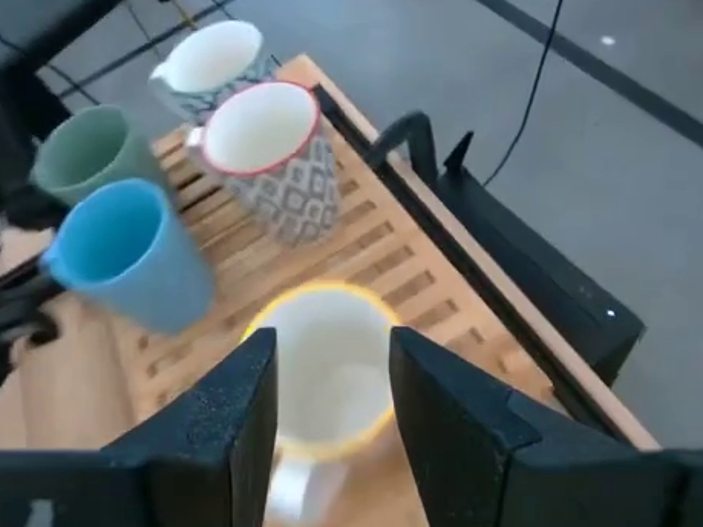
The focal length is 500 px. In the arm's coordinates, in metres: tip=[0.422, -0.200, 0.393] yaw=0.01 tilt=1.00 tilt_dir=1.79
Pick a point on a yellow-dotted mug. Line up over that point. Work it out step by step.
Yellow-dotted mug: pixel (331, 320)
Where the gripper would land: (435, 508)
Error right in the image ≈ -0.034 m
Error up in the image ≈ 0.080 m
Image right, in the arm's axes = (cos(yaw), sin(yaw)) = (cos(0.01), sin(0.01)) = (1.000, 0.010)
Image up, in the arm's axes = (-sin(yaw), cos(yaw)) = (-0.010, 1.000)
Move = error right × image right + error up × image up = -0.034 × (1.000, 0.010) + 0.080 × (-0.010, 1.000) = (-0.035, 0.080) m
New position = tip + move = (0.422, -0.200) + (-0.035, 0.080) = (0.387, -0.120) m
Distance to move = √((-0.035)² + 0.080²) = 0.087 m
Lined up before moving (within 0.02 m)? 0.087 ≥ 0.02, so no
